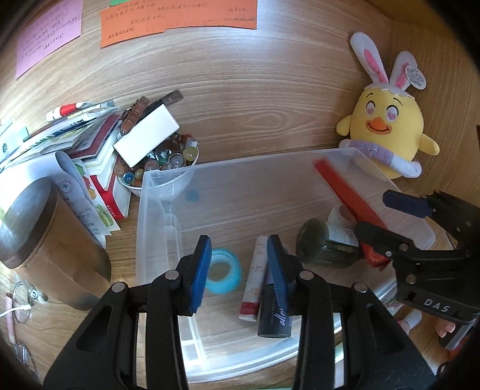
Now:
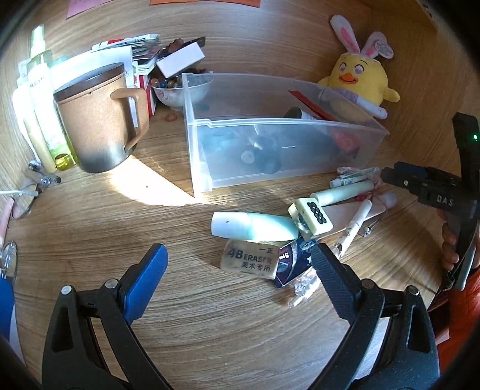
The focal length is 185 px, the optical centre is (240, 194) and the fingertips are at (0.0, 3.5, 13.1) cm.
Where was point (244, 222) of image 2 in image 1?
out of view
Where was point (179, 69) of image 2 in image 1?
[147, 151]
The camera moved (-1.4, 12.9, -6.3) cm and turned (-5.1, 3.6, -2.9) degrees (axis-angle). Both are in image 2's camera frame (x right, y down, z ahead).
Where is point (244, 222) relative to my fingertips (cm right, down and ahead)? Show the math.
Match in image 1: out of view, so can't triangulate
Depth by eye ≈ 14.4 cm
Right of the camera = (x - centre x) * depth / focal length = (244 - 240) * 14.4 / 185 = 0.3 cm
Down from the camera = (y - centre y) * depth / focal length = (222 - 194) * 14.4 / 185 = 2.2 cm
Offset = (right, down, depth) - fingertips = (0.3, 2.2, 14.4) - (0.0, 3.5, 13.1) = (0.3, -1.3, 1.3) cm
Would the fingertips close on that exact spot? no
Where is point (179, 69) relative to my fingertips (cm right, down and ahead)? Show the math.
Match in image 1: (147, 151)
Lens distortion: too large to triangulate
Depth by eye ≈ 22.9 cm
Right of the camera ≈ -9.5 cm
Down from the camera ≈ -19.6 cm
Offset = (right, down, depth) - fingertips = (-9.5, -19.6, 22.9) - (0.0, 3.5, 13.1) = (-9.5, -23.1, 9.8) cm
Would the fingertips close on that exact spot? no
